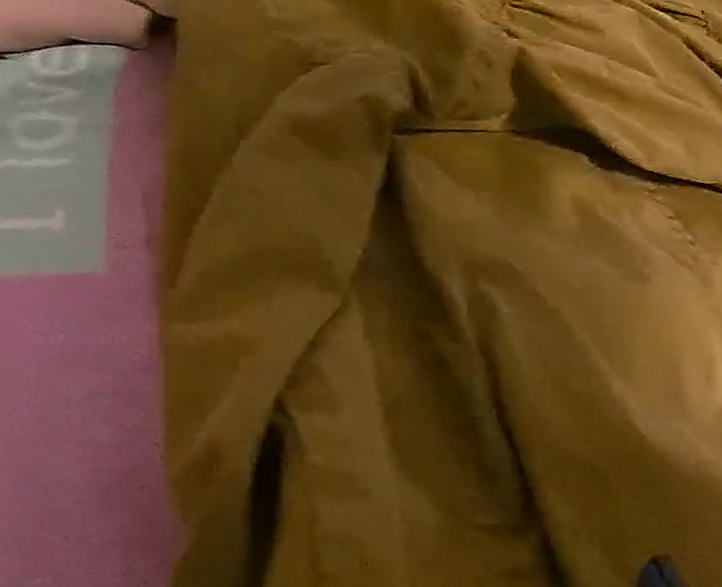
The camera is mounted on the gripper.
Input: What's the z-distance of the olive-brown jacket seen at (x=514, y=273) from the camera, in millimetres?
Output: 163
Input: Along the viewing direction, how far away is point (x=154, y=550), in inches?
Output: 5.0
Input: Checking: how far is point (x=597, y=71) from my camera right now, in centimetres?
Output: 25.9
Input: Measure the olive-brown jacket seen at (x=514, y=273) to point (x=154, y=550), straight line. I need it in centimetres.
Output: 10.9
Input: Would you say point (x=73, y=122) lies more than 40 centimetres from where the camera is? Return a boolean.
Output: false
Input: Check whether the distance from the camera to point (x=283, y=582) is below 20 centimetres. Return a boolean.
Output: true
